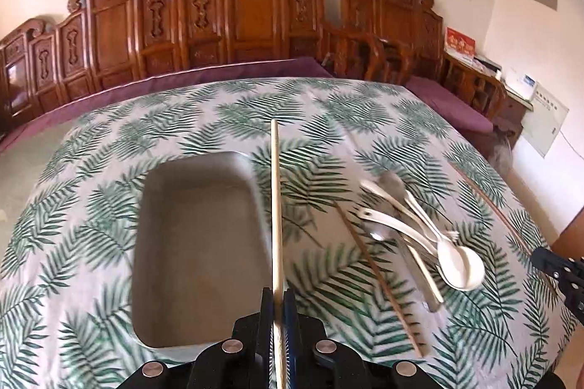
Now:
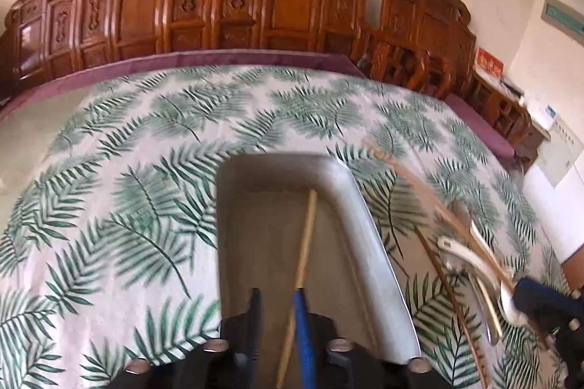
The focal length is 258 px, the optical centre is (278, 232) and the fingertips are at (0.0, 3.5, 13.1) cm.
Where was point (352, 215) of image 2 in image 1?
[253, 199]
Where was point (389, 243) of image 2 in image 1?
[302, 219]
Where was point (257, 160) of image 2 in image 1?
[179, 165]
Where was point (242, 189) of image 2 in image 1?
[175, 189]
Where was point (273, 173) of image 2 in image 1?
[193, 173]
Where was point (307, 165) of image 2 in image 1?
[220, 163]
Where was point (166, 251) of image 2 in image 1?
[120, 243]
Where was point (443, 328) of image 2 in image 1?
[359, 293]
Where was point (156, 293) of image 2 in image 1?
[111, 272]
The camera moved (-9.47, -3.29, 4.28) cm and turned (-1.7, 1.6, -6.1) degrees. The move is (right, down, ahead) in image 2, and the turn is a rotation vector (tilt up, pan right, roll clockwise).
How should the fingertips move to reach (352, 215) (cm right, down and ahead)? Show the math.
In image 1: (253, 199)
Lens distortion: small
With the camera's turn undone = (253, 199) rotated by (1.7, -1.6, 6.1) degrees = (250, 188)
Disparity in x = 250 - 352 = -102 px
Pixels from centre = 250 - 278 = -28 px
Depth = (focal length × move right - pixels from centre × move ahead) / disparity = (258 × (-9.47) - (-28) × 4.28) / (-102) = (-2443.26 - (-119.84)) / (-102) = -2323.42 / (-102) = 22.8 cm
Right of the camera ≈ 6.7 cm
Down from the camera ≈ -1.5 cm
From the fingertips = (right, down, depth) - fingertips = (6.7, -1.5, 22.8) - (0.0, 3.5, 13.1) = (6.7, -5.0, 9.7) cm
Is that point where the fingertips would close? no
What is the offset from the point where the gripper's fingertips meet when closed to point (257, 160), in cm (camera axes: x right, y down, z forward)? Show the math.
In image 1: (179, 165)
Lens distortion: too large to triangulate
Estimated depth ≈ 22.6 cm
Right of the camera ≈ -1.9 cm
Down from the camera ≈ -6.6 cm
From the fingertips = (right, down, depth) - fingertips = (-1.9, -6.6, 22.6) - (0.0, 3.5, 13.1) = (-1.9, -10.1, 9.5) cm
Is that point where the fingertips would close? no
